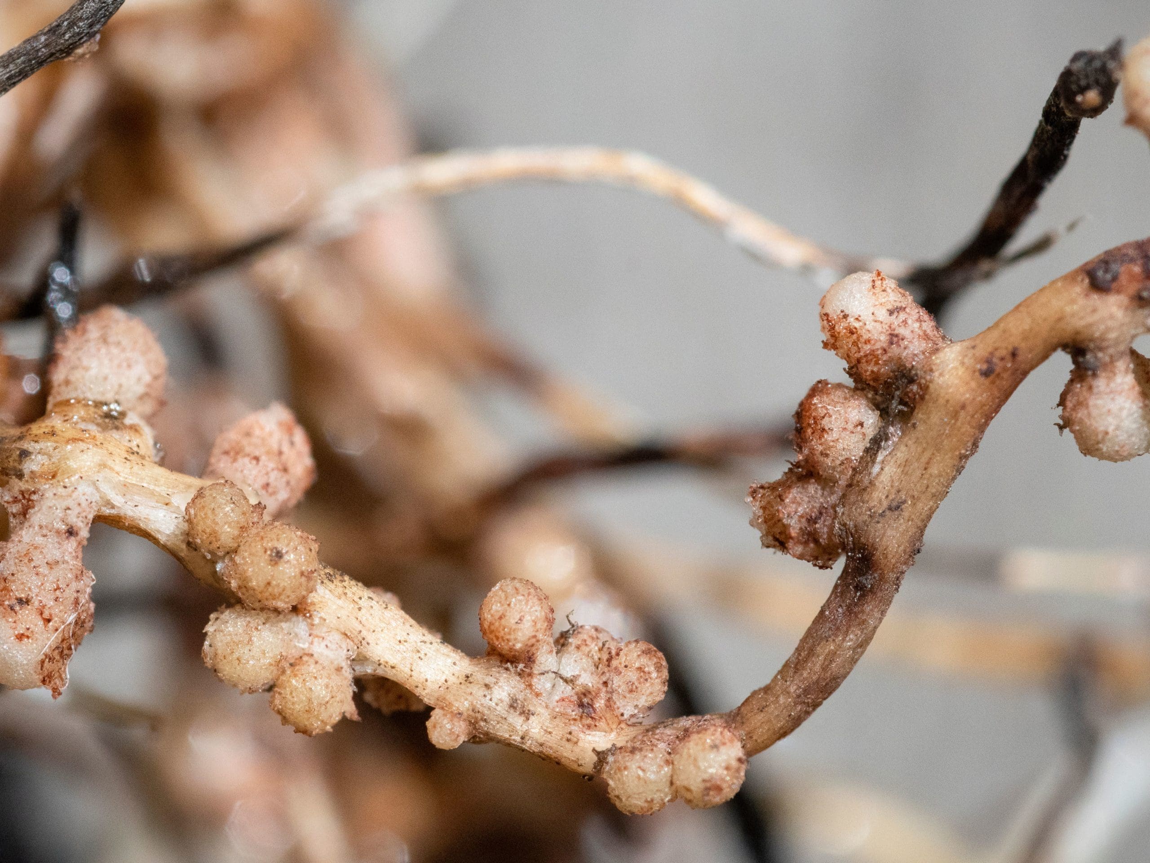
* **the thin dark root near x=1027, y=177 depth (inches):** 1.3
